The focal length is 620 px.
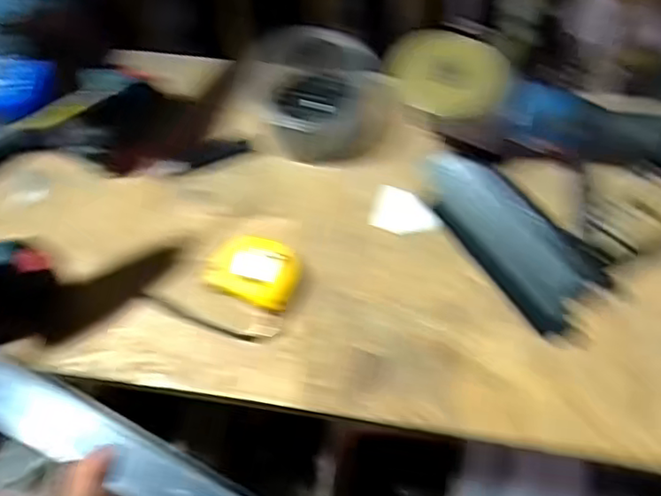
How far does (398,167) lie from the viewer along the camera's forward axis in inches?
25.35

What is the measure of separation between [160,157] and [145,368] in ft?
0.78

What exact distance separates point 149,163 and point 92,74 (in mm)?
104

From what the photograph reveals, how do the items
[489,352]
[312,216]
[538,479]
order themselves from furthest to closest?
[538,479]
[312,216]
[489,352]

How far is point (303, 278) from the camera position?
0.61m

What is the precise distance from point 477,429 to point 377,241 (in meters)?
0.20

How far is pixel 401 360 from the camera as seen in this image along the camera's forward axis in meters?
0.56

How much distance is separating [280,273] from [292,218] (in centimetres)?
7.6

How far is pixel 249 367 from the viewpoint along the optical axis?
1.874 ft

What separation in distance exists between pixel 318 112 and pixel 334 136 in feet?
0.10

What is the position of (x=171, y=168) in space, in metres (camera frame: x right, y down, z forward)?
(-0.168, -0.083, 0.656)

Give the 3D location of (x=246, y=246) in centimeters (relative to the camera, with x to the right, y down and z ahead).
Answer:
(-7.7, -0.1, 57.0)

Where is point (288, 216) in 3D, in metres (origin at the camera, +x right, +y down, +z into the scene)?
(-0.043, -0.032, 0.634)

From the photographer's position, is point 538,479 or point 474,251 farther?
point 538,479

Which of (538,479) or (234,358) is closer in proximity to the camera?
(234,358)

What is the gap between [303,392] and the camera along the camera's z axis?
570mm

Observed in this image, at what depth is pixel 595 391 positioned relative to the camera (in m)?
0.56

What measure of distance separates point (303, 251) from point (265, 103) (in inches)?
6.53

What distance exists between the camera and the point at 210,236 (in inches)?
24.33

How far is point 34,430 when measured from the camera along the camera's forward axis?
18.18 inches

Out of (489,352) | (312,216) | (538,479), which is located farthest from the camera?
(538,479)

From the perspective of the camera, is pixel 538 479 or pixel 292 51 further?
pixel 538 479

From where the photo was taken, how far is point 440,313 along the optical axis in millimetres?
592
